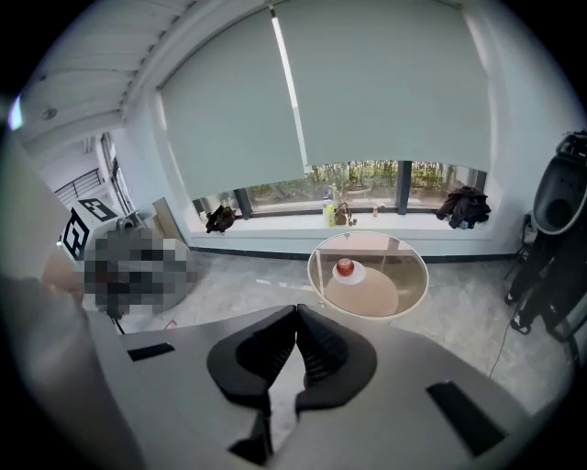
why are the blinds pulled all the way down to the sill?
they aren't, there's a gap at the bottom.

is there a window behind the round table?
yes, there's a wide window behind it.

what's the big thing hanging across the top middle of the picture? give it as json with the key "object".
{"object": "window blinds"}

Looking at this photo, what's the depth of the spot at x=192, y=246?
2.156m

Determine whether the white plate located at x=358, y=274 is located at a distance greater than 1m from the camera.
no

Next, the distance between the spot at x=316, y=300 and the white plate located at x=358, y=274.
0.601m

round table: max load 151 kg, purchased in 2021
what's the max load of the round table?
151 kg

